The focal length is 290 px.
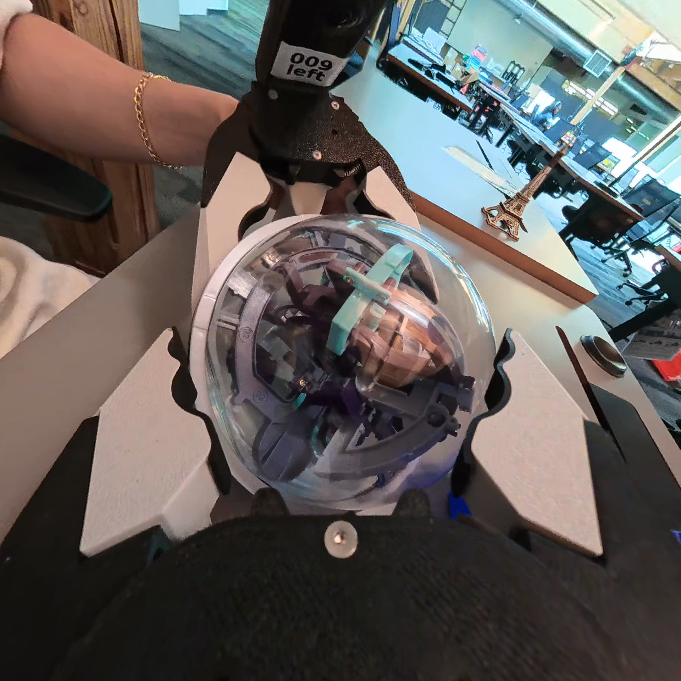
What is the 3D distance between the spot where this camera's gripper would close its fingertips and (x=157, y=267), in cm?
19.4

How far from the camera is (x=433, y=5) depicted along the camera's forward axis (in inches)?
178.48

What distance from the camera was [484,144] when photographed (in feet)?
4.44

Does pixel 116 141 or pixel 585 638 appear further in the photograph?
pixel 116 141

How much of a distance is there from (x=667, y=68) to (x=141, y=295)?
7.63 metres

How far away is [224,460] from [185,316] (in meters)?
0.19

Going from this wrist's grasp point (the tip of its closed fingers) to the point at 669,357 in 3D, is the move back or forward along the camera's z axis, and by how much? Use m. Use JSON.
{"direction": "forward", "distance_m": 1.831}

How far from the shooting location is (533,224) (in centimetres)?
79.6

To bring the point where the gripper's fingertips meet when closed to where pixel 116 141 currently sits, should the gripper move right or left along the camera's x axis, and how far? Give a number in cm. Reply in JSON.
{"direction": "left", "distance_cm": 19.7}

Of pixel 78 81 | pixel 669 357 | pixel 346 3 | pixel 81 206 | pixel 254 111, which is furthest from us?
pixel 669 357

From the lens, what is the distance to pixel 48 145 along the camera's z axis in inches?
21.56

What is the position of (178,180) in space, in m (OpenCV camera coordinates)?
(-0.854, -0.846, 1.510)

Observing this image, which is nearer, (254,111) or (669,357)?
(254,111)

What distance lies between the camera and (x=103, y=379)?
0.18 meters

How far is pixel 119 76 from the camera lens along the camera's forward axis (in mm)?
231

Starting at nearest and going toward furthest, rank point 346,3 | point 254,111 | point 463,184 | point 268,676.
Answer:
1. point 268,676
2. point 346,3
3. point 254,111
4. point 463,184

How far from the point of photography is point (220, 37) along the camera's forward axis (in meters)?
3.18

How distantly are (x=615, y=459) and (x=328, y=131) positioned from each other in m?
0.21

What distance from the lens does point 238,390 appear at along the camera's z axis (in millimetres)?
120

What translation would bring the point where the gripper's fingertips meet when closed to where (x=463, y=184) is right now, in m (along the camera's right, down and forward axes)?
(0.323, -0.395, 0.598)

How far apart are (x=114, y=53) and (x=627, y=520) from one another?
842 millimetres

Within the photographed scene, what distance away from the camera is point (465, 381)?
118 millimetres

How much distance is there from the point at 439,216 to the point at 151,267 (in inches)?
20.55

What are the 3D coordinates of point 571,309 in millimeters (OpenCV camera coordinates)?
(485, -66, 600)

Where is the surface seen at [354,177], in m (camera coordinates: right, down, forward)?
(0.010, -0.116, 0.203)

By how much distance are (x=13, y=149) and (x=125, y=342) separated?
288 mm

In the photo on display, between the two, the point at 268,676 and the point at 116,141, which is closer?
the point at 268,676
